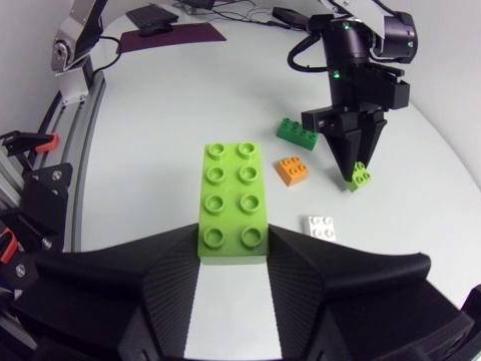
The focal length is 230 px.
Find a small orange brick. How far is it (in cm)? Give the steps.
Position in the image: (291, 168)
Edges: (280, 176), (304, 164)
Size in pixels = √((304 − 280)² + (176 − 164)²) = 27 px
True size ≈ 3.5 cm
Depth = focal length × true size ÷ size in pixels = 230 × 3.5 ÷ 27 = 29.8 cm
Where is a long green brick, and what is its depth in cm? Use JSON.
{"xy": [362, 178], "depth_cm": 27.5}
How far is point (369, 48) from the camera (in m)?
0.209
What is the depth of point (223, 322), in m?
0.186
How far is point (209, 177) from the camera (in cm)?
11.0
